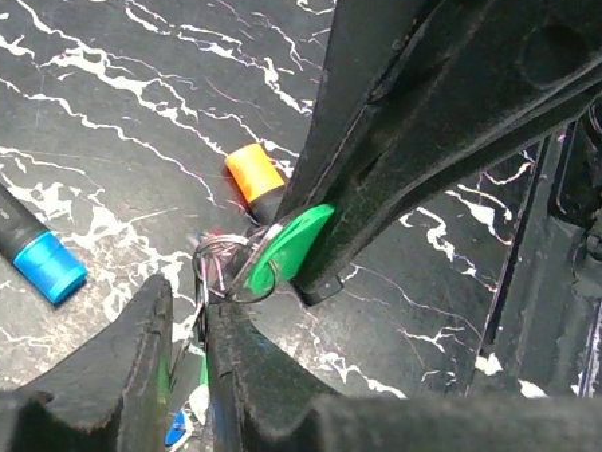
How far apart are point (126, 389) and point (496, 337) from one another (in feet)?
1.167

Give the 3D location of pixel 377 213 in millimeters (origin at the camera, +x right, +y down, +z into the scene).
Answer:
(14, -2, 120)

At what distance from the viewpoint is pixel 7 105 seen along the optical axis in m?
0.333

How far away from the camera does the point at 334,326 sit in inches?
14.02

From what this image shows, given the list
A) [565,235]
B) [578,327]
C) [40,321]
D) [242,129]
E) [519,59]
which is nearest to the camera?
[519,59]

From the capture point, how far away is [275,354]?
0.313 feet

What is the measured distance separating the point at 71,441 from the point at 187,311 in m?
0.297

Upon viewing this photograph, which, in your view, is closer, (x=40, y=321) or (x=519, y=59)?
(x=519, y=59)

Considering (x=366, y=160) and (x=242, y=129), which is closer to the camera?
(x=366, y=160)

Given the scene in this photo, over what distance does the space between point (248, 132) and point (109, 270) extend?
13.2 centimetres

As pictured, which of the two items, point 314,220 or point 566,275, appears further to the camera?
point 566,275

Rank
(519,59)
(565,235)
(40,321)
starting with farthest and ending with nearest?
1. (565,235)
2. (40,321)
3. (519,59)

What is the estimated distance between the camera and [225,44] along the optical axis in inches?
15.95

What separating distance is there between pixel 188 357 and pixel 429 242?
0.587ft

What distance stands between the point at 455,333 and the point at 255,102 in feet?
0.644

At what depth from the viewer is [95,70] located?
363 millimetres

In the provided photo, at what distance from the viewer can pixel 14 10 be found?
358 millimetres

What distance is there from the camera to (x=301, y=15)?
0.438 metres

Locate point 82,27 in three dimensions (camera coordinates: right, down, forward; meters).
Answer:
(-0.147, -0.134, 0.371)

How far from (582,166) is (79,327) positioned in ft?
1.224

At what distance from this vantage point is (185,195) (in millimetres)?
353

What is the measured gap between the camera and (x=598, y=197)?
0.456m

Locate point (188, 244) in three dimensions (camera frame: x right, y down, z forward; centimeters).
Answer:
(-6.8, 1.1, 34.2)
